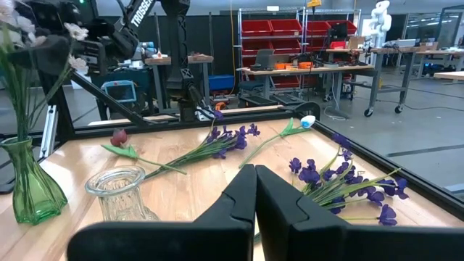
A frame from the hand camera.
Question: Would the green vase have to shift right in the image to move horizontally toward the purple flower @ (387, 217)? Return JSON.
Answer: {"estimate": "yes"}

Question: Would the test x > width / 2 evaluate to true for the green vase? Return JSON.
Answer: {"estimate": "no"}

